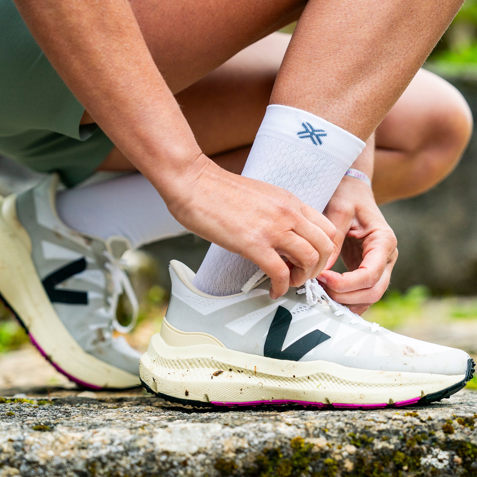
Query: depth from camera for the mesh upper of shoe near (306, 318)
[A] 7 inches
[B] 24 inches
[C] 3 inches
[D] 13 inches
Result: [B]
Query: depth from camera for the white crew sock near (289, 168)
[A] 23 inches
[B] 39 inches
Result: [A]
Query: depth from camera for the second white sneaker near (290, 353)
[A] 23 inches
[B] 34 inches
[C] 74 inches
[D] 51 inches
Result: [A]
